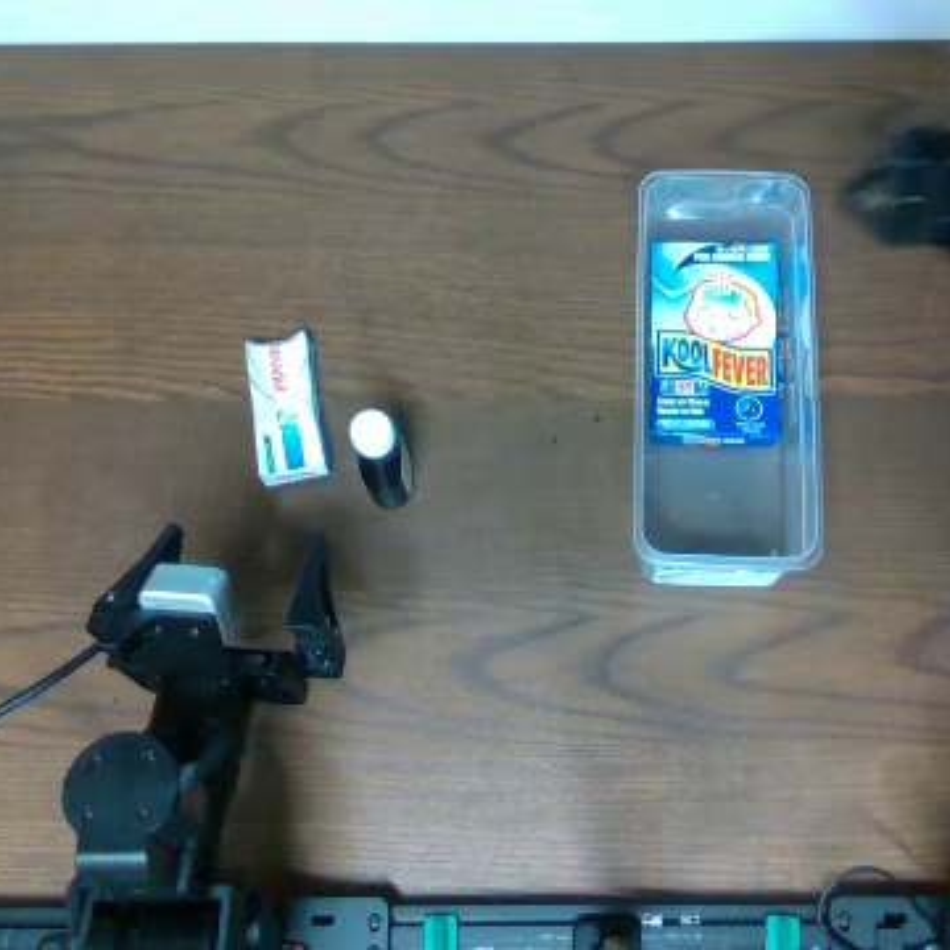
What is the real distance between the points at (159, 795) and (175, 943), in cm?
9.4
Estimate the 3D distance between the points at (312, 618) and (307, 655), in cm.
2.9
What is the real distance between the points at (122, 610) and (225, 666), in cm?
7.3
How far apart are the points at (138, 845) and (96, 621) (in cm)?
16.8
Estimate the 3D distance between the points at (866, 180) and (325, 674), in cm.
44.7
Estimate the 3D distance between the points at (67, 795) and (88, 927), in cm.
9.2
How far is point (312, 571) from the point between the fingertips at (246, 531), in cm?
6.3
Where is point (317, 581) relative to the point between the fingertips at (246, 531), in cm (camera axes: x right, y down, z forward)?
5.2, 2.8, -3.9
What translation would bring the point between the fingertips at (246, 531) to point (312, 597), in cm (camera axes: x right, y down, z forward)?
5.1, 3.7, -5.0
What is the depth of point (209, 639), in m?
0.706
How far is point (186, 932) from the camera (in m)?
0.631
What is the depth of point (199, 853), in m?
0.657
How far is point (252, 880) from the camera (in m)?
0.720
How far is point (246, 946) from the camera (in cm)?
69.9
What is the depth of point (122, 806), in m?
0.589
